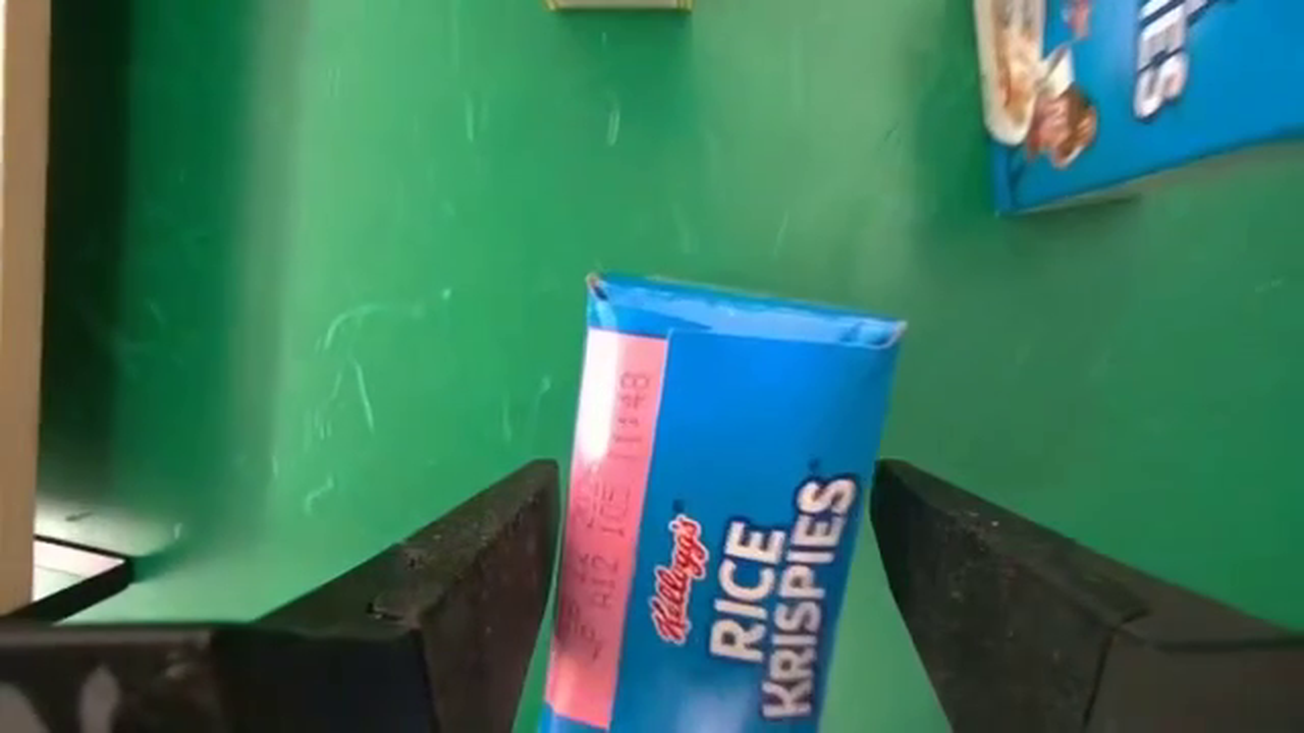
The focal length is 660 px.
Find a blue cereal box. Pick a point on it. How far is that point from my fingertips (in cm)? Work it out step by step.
Where the fingertips would meet: at (718, 488), depth ≈ 11.0 cm
Blue cereal box: at (726, 508), depth ≈ 8.7 cm
Ahead = object depth - fingertip depth = 8.7 - 11.0 = -2.3 cm
Right of the fingertips ≈ -0.1 cm
Down from the fingertips ≈ -0.1 cm
Distance = √(ahead² + right² + down²) = √((-2.3)² + (-0.1)² + (-0.1)²) = 2.3 cm
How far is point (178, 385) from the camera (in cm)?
22.9
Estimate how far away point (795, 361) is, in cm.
8.4
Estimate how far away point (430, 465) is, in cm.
22.2
